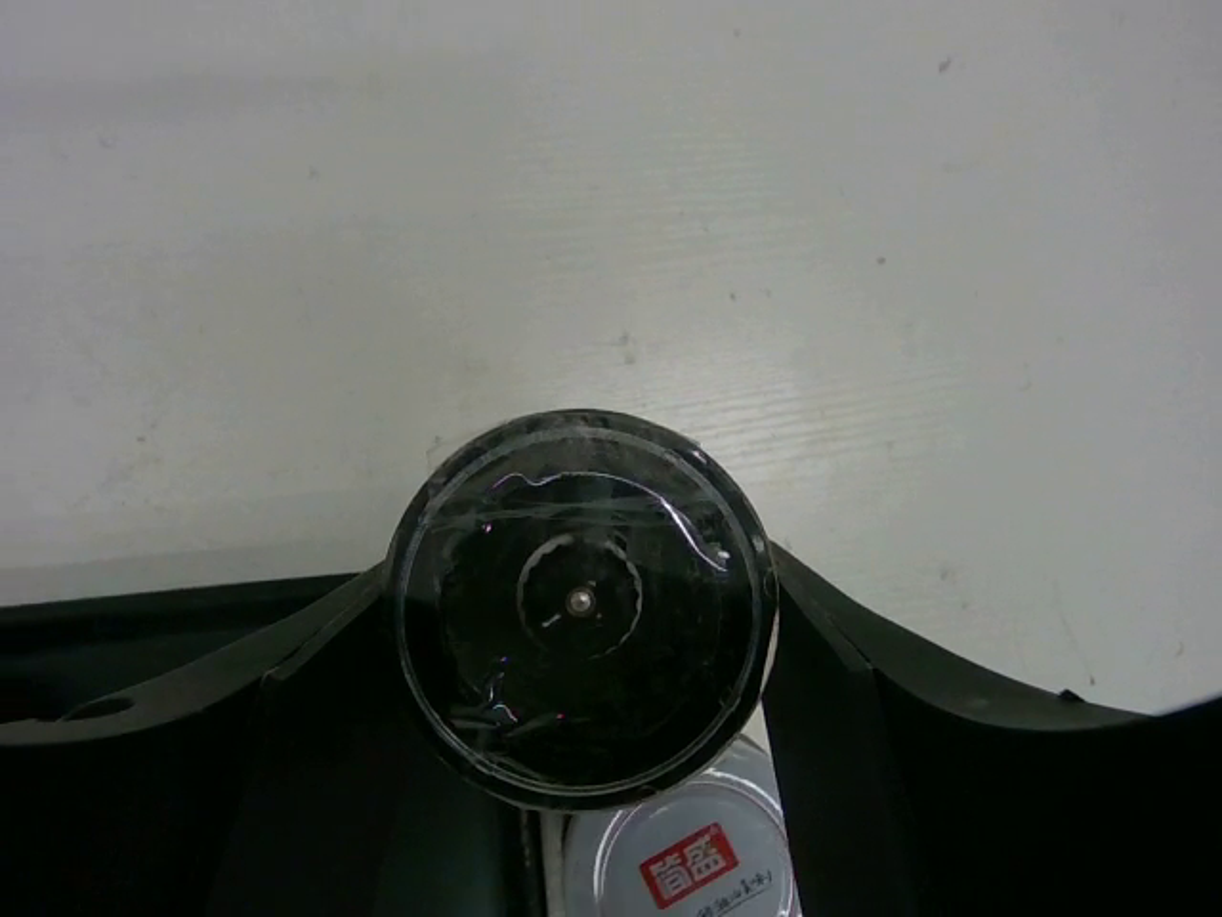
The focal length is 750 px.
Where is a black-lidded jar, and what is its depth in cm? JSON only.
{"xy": [583, 581], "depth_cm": 12.2}
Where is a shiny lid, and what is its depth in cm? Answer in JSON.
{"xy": [697, 851], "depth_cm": 16.8}
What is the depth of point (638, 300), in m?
0.28
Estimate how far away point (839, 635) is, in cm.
9.6
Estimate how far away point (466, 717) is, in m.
0.12
